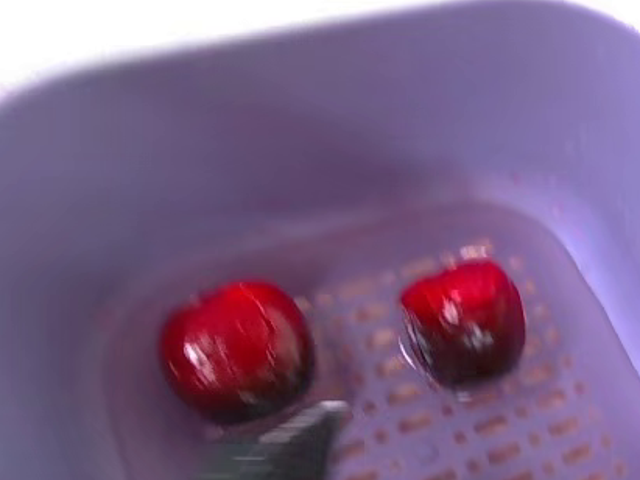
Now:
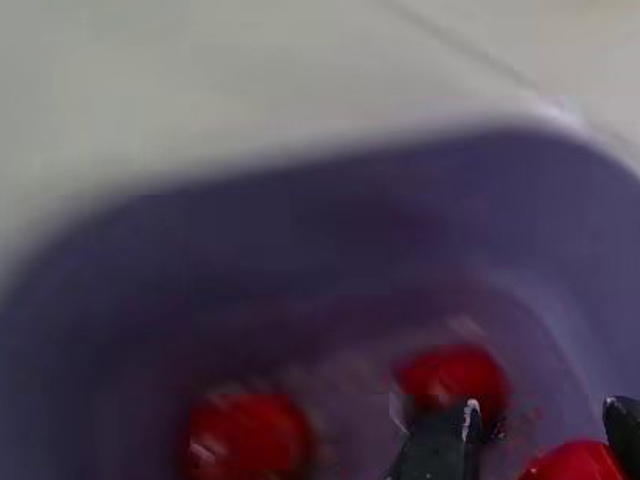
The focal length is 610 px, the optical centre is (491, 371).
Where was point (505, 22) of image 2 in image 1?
out of view
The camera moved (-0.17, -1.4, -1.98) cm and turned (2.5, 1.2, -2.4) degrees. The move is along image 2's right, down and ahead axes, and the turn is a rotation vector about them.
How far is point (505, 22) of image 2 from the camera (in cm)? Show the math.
Same point in image 1: out of view, so can't triangulate
Estimated depth ≈ 26.0 cm
